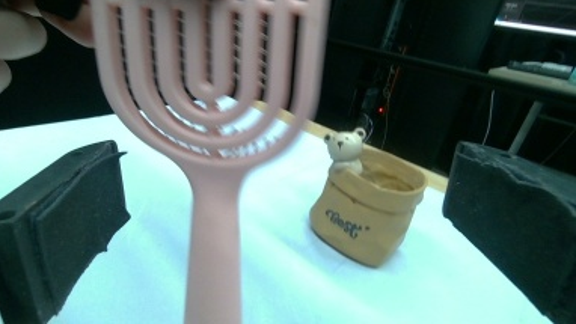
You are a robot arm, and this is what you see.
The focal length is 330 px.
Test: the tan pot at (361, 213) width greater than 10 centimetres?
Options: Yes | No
No
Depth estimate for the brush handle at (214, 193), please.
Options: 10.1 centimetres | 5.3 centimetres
10.1 centimetres
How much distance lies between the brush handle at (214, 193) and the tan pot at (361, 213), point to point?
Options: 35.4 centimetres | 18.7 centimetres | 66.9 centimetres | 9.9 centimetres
18.7 centimetres
